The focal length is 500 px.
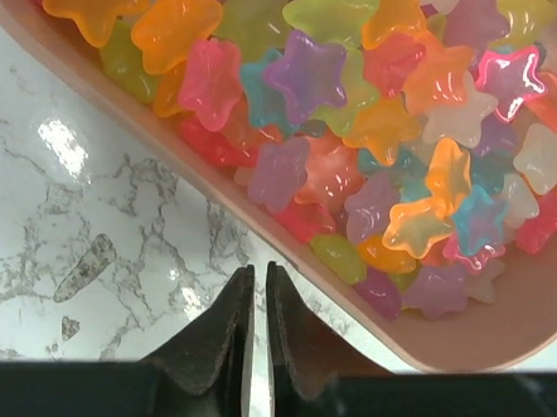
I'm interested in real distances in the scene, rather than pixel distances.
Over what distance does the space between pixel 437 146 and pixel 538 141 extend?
0.114 feet

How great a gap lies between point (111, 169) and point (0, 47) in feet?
0.13

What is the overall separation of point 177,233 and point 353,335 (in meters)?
0.08

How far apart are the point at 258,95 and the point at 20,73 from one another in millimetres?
62

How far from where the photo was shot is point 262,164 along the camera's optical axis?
12.9 centimetres

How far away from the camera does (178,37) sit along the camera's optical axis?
10.9cm

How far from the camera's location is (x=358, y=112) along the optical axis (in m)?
0.13

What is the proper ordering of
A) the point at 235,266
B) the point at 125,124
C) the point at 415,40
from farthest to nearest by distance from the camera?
1. the point at 235,266
2. the point at 415,40
3. the point at 125,124

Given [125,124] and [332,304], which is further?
[332,304]

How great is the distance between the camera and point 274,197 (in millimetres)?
134

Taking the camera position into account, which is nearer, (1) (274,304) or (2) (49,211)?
(1) (274,304)

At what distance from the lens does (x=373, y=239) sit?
0.485ft

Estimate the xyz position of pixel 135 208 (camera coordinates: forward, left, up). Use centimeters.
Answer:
(14.5, 4.3, 0.0)

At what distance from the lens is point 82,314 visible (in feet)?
0.50

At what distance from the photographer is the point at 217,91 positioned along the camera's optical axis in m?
0.12

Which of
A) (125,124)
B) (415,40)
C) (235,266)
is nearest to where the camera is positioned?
(125,124)

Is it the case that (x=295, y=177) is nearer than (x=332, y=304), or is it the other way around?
(x=295, y=177)

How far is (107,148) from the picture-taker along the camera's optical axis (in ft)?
0.45

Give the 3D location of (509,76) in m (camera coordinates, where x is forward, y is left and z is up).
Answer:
(0.140, -0.065, 0.037)

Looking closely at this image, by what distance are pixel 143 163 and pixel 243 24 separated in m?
0.05

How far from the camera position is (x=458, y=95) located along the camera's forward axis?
137 mm

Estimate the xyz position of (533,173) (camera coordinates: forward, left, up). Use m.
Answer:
(0.151, -0.077, 0.011)

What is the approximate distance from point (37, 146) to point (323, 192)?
0.260 ft
